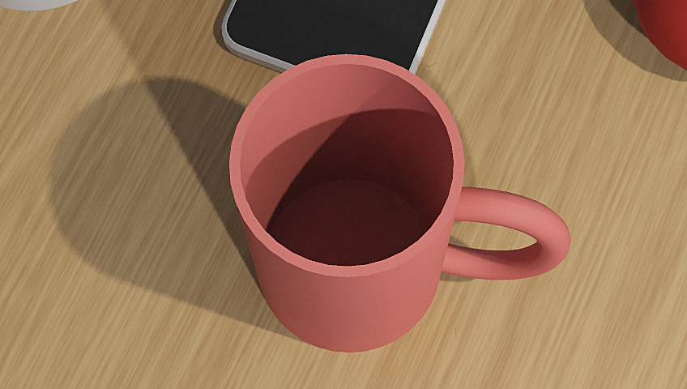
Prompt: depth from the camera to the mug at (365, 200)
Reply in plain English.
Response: The scene depth at the mug at (365, 200) is 0.48 meters.

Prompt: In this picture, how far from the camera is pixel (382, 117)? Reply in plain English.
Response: From the viewpoint of this photo, pixel (382, 117) is 0.41 meters away.

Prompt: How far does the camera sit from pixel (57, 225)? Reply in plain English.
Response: The depth of pixel (57, 225) is 0.48 meters.

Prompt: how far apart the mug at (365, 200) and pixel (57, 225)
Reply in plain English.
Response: Measured point to point, the mug at (365, 200) and pixel (57, 225) are 0.11 meters apart.

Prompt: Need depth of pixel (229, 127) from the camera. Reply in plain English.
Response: From the look of it, pixel (229, 127) is 0.49 meters from the camera.

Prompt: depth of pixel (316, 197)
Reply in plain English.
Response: The distance from the camera to pixel (316, 197) is 0.48 meters.

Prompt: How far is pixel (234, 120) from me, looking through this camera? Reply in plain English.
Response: Seen from the camera, pixel (234, 120) lies at a depth of 0.49 meters.

